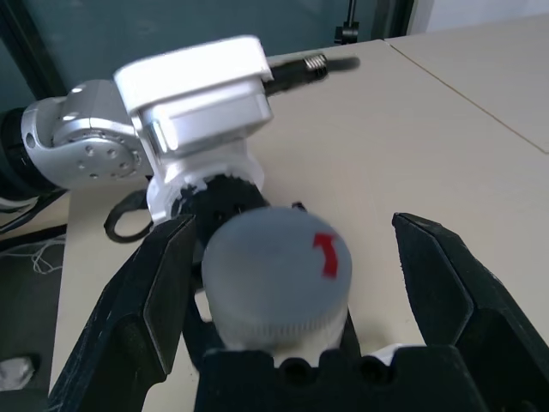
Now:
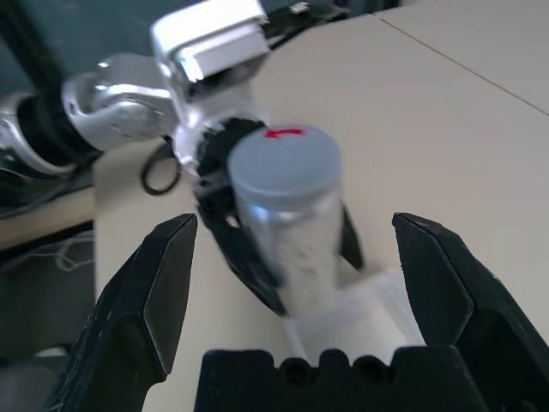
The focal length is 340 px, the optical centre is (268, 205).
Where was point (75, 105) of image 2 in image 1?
[35, 137]
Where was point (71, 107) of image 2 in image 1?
[29, 139]
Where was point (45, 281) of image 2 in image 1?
[18, 284]
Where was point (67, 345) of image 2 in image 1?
[34, 356]
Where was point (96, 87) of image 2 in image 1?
[62, 117]
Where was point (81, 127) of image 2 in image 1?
[39, 162]
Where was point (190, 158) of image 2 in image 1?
[163, 214]
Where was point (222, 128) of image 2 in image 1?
[204, 186]
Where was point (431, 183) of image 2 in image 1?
hidden
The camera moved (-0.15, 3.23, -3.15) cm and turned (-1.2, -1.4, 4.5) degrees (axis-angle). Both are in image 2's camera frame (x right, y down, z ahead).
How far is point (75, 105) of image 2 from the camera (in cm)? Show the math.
Match in image 1: (35, 137)
Lens distortion: small
Corrected for the turn = (35, 137) rotated by (1.2, 1.4, -4.5) degrees = (41, 149)
Parallax in y = 149 - 105 = 44 px
Pixels from centre = 149 - 205 = -56 px
Depth = (focal length * move down - pixels from centre * move ahead) / parallax = (340 * 3.23 - (-56) * (-3.15)) / 44 = (1098.2 - 176.4) / 44 = 921.8 / 44 = 20.9 cm
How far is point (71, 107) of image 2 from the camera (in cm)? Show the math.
Match in image 1: (29, 139)
Lens distortion: small
Corrected for the turn = (29, 139) rotated by (1.2, 1.4, -4.5) degrees = (36, 151)
Parallax in y = 151 - 107 = 44 px
Pixels from centre = 151 - 205 = -54 px
Depth = (focal length * move down - pixels from centre * move ahead) / parallax = (340 * 3.23 - (-54) * (-3.15)) / 44 = (1098.2 - 170.1) / 44 = 928.1 / 44 = 21.1 cm
